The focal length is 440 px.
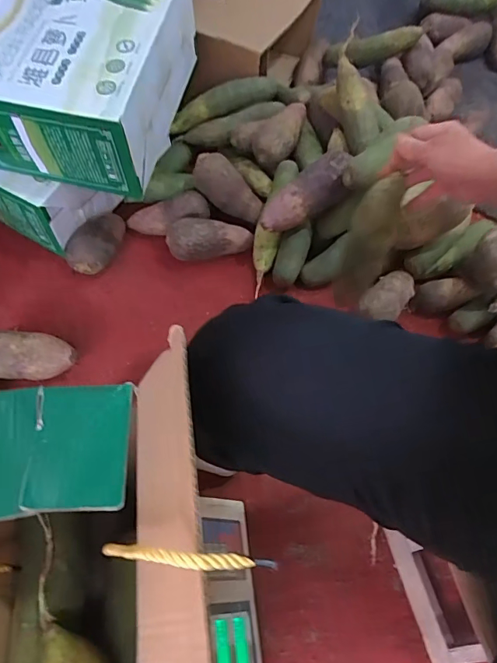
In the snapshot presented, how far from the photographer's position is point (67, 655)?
0.307 metres

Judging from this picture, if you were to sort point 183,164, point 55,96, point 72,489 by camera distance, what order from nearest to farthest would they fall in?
point 72,489 → point 55,96 → point 183,164

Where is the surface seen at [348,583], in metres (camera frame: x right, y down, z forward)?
(0.140, 0.354, 0.570)

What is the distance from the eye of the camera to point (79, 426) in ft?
0.984

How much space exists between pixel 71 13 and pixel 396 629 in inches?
40.02

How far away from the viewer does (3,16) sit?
0.756 meters

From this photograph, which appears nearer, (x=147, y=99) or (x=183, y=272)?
(x=147, y=99)

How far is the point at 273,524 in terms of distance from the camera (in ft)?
1.944

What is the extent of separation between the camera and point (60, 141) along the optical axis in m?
0.705

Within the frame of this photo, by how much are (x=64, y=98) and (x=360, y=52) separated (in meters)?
0.777

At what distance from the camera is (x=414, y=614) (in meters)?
0.544

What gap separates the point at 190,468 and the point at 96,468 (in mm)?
105

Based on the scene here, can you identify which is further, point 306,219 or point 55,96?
point 306,219

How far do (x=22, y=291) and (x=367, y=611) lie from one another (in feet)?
2.550

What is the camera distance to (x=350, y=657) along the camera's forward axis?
20.35 inches

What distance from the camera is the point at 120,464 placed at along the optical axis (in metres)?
0.283

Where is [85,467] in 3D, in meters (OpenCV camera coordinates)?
(-0.107, 0.091, 0.280)

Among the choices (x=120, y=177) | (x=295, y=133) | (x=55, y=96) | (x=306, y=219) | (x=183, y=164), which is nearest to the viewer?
(x=55, y=96)

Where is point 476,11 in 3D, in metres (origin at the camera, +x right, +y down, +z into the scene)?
(0.630, -0.859, 1.360)

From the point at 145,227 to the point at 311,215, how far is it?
0.334m

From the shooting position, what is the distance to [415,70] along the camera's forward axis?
1.186 m

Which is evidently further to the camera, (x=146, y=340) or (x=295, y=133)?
(x=295, y=133)

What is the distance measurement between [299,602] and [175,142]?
3.030ft
